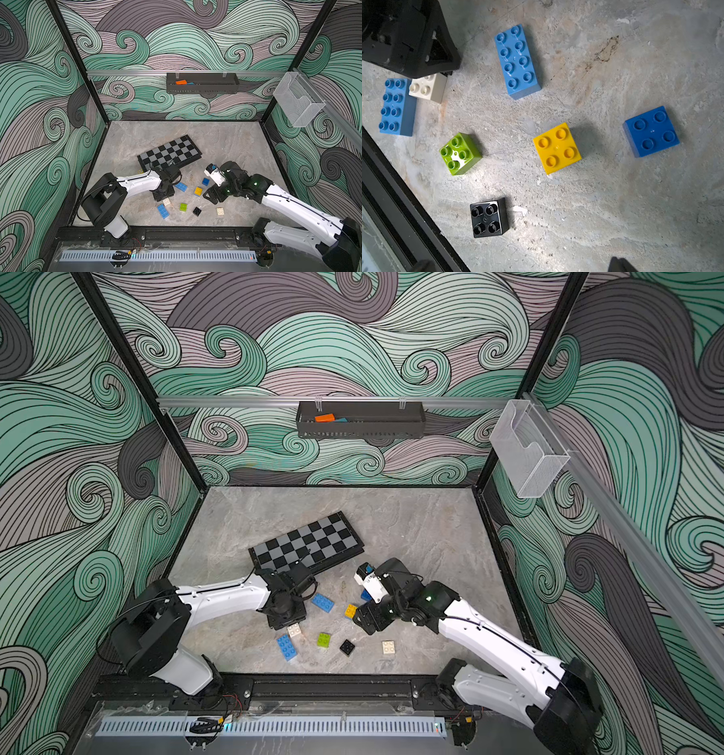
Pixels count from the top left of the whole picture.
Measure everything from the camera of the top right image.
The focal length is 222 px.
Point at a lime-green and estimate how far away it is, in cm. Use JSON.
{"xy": [460, 153], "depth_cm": 22.8}
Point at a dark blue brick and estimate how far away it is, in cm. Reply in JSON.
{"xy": [651, 130], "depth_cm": 18.2}
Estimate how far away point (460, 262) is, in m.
0.25
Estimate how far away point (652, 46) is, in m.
0.20
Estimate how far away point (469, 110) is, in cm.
25.0
